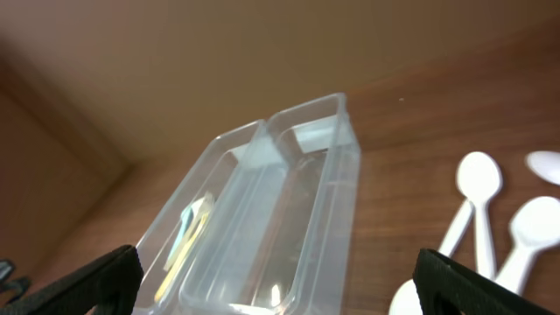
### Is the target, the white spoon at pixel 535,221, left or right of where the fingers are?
Right.

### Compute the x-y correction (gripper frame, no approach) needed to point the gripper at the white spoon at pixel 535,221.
Right 0.230 m and down 0.086 m.

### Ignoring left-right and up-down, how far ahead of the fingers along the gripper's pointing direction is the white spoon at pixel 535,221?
0.134 m.

